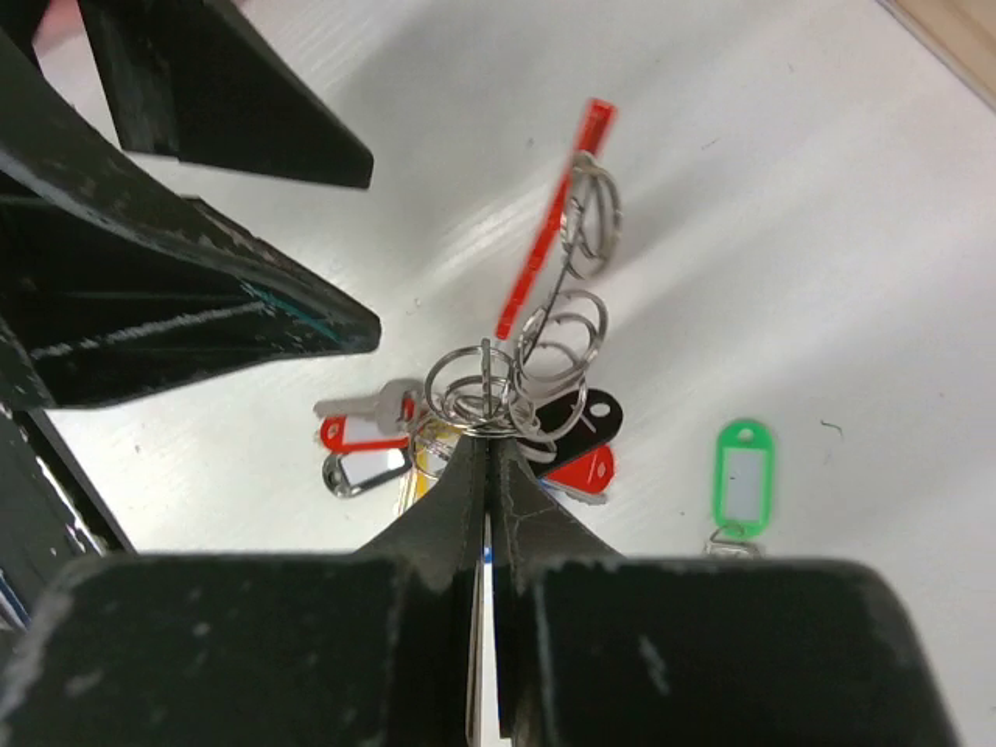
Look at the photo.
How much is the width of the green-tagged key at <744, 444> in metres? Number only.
0.023
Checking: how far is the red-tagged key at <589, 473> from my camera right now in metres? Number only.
0.255
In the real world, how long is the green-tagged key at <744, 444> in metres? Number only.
0.049
